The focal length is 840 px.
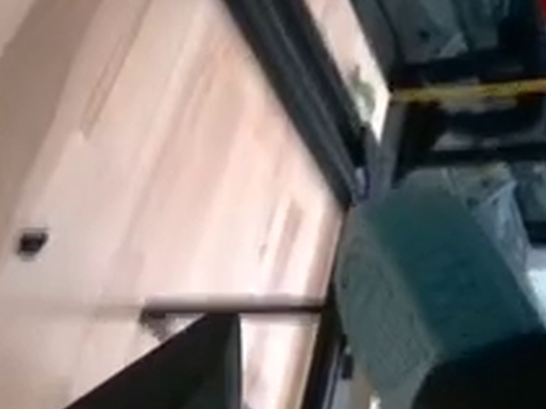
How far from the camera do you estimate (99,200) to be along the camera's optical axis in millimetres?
457

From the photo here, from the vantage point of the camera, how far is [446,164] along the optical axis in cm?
354.6

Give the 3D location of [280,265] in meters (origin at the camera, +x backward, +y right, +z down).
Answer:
(-0.646, 0.008, 0.046)

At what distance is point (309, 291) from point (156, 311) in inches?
8.75

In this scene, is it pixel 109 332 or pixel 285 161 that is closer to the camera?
pixel 109 332

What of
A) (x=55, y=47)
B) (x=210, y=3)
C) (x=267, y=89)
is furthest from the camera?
(x=267, y=89)

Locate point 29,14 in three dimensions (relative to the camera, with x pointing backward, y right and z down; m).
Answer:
(-0.418, -0.117, -0.093)

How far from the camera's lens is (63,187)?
0.433 m

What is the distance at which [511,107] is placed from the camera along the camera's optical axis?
3506mm

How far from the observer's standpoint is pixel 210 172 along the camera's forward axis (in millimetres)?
563

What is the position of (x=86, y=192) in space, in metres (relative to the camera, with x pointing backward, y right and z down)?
(-0.449, -0.096, -0.006)

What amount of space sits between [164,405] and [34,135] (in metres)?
0.357

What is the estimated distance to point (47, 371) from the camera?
0.417m

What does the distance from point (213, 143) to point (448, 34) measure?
333.1 cm

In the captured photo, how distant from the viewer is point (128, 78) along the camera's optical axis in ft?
1.596

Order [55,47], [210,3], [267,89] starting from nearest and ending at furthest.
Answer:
[55,47] < [210,3] < [267,89]

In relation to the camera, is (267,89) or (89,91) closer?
(89,91)

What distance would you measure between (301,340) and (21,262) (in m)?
0.307

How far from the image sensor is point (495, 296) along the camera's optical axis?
151 mm

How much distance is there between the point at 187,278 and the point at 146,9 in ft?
0.543

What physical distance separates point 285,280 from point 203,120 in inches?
6.32

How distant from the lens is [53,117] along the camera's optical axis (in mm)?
430
